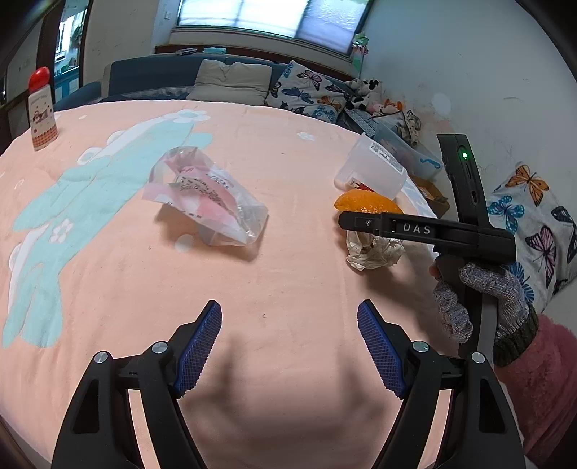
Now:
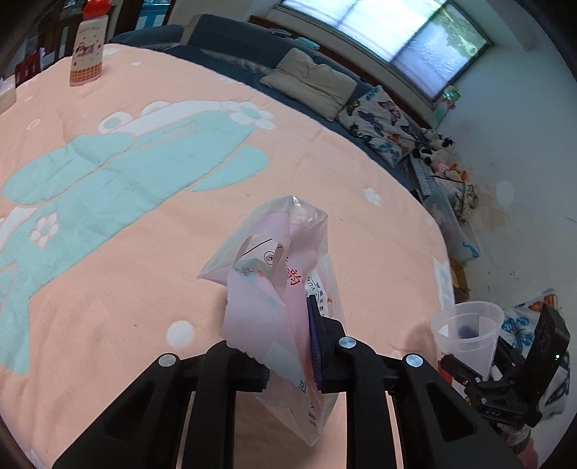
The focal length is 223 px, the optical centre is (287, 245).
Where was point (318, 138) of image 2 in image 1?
[247, 113]
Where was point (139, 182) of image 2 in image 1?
[127, 176]
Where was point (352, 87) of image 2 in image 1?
[268, 72]
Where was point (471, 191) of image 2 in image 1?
[411, 116]
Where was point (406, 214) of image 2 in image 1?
[342, 141]
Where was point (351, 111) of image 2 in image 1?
[275, 93]
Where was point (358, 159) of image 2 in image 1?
[285, 117]
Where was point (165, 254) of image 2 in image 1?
[161, 203]
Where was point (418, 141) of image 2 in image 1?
[347, 94]
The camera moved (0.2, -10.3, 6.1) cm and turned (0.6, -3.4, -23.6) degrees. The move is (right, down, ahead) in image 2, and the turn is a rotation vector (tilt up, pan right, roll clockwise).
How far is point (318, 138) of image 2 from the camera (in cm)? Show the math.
Same point in image 1: (247, 113)
Lens distortion: too large to triangulate
Depth by eye: about 38.5 cm
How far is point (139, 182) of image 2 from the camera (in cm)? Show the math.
Same point in image 1: (127, 176)
Lens distortion: too large to triangulate
Depth by eye: about 18.2 cm
